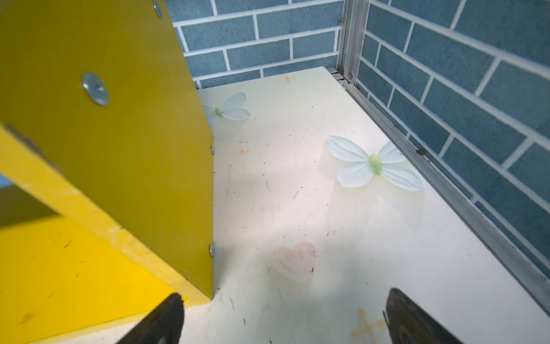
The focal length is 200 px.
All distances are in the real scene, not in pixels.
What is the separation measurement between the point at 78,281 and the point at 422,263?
0.279 m

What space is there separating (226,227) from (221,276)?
42 millimetres

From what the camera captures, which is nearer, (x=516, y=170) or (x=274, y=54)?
(x=516, y=170)

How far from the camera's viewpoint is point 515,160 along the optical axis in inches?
7.63

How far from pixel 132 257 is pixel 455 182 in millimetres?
347

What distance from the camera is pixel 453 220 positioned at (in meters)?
0.184

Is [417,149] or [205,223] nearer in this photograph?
[205,223]

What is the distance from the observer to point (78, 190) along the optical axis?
64 millimetres

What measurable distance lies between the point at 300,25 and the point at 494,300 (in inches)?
17.09

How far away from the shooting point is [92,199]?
0.068 meters

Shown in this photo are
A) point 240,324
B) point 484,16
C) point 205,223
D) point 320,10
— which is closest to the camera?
point 240,324

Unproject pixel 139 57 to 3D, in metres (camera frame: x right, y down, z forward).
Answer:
(-0.078, -0.061, 0.124)

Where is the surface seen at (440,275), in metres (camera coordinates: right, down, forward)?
(0.131, 0.076, 0.154)

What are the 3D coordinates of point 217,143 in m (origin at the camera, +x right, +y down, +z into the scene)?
(-0.078, -0.035, 0.284)

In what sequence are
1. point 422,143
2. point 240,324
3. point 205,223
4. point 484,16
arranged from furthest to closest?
point 422,143 → point 484,16 → point 205,223 → point 240,324

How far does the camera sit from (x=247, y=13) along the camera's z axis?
1.186 feet

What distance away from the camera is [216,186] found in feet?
0.763

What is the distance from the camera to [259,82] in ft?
1.302

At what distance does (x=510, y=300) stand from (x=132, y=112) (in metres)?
0.269

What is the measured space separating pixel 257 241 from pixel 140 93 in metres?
0.133

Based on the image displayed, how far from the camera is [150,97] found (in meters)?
0.127

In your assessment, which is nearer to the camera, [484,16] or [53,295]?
[53,295]

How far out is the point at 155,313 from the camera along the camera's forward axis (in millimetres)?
84
